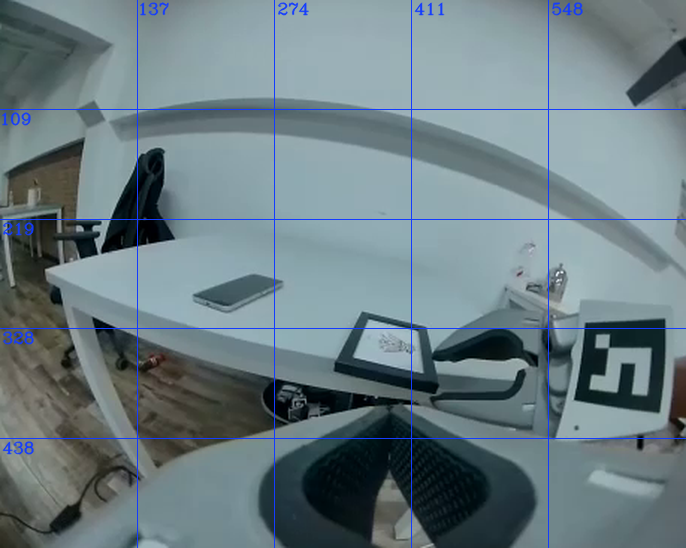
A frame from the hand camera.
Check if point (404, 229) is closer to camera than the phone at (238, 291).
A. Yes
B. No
B
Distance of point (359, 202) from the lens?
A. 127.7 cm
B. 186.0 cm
A
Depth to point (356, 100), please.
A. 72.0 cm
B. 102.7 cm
B
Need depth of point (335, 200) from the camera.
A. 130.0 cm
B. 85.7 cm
A
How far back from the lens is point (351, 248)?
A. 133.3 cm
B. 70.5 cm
A
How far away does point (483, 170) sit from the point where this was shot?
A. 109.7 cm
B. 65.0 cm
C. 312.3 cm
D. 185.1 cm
A
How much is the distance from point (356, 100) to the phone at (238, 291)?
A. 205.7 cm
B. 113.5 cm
B
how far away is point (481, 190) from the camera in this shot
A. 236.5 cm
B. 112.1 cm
B
